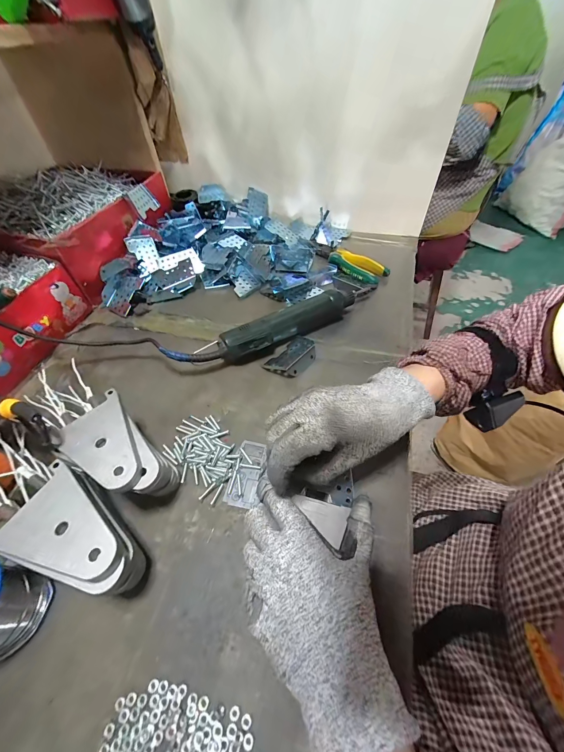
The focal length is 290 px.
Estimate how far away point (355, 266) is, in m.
0.530
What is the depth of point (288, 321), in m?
0.413
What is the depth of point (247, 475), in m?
0.305
